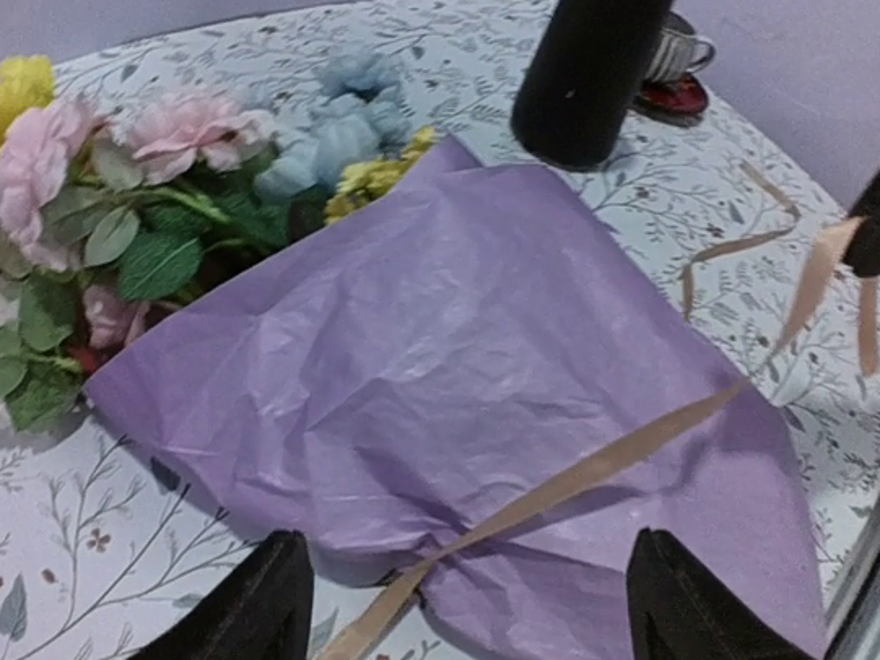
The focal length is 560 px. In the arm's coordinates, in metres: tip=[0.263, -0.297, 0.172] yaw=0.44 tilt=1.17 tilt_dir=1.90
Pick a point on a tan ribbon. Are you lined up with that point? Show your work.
Tan ribbon: at (641, 444)
Spot straight below the gripper: (378, 624)
Error right in the picture ≈ 0.092 m
Error up in the picture ≈ 0.065 m
Picture right, in the arm's axes = (cos(yaw), sin(yaw)) = (cos(0.44), sin(0.44)) = (0.905, 0.426)
Picture up, in the arm's axes = (-sin(yaw), cos(yaw)) = (-0.426, 0.905)
Move = error right · picture right + error up · picture up = 0.092 · (0.905, 0.426) + 0.065 · (-0.426, 0.905) = (0.056, 0.098) m
Target = tip + move = (0.263, -0.297) + (0.056, 0.098) = (0.319, -0.199) m
Length of the move = √(0.056² + 0.098²) = 0.113 m
Lined up (within 0.02 m)? 0.113 ≥ 0.02, so no
